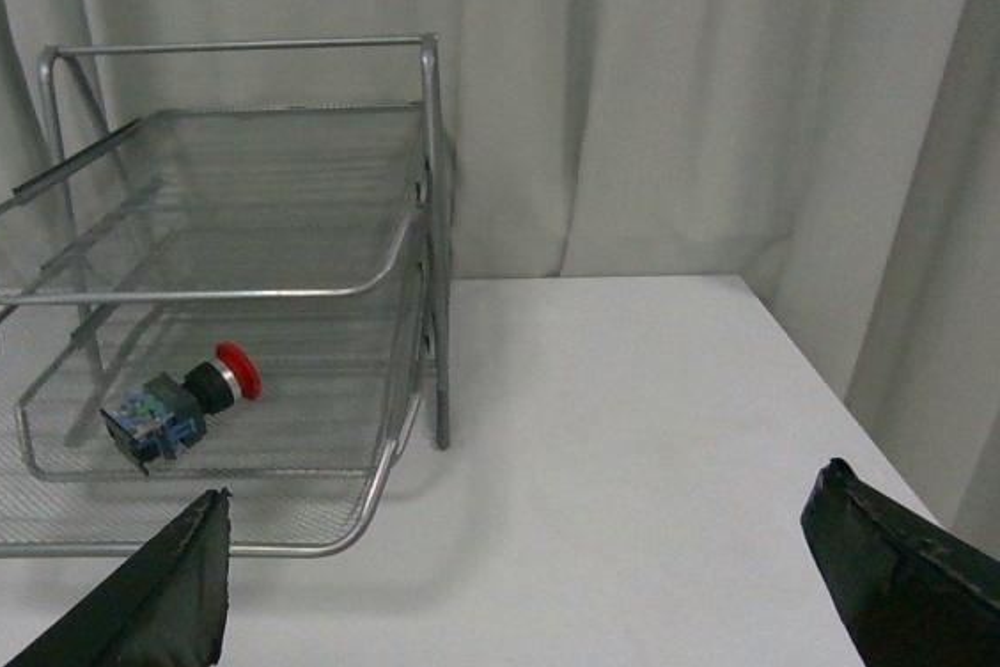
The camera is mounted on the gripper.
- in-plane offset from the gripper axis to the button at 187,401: Left 140 millimetres, down 149 millimetres
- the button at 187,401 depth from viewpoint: 374 millimetres
